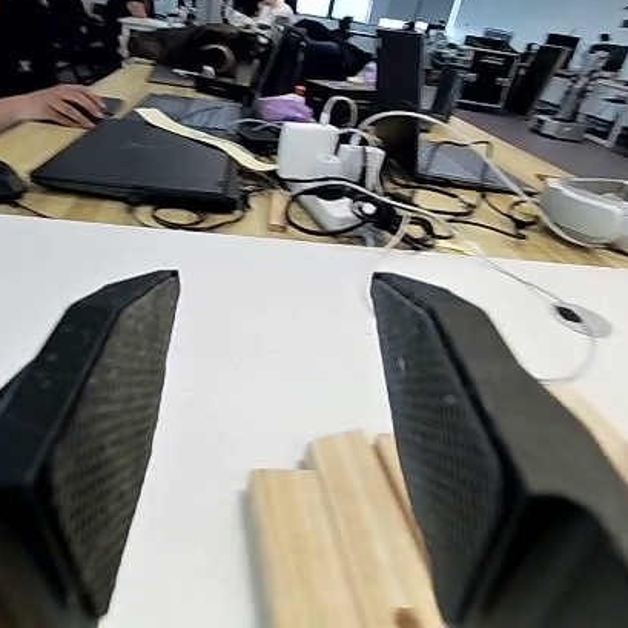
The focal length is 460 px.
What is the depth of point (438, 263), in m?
0.571
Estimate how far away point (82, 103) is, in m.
0.918
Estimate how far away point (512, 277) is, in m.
0.564
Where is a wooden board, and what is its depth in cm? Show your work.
Position in the image: (301, 567)
Opposite edges: (257, 557), (336, 542)
Size in pixels = √((336 - 257)² + (557 - 542)²) = 80 px
Physical size ≈ 3.9 cm
Distance from the camera = focal length × physical size / size in pixels = 460 × 3.9 / 80 = 22.4 cm
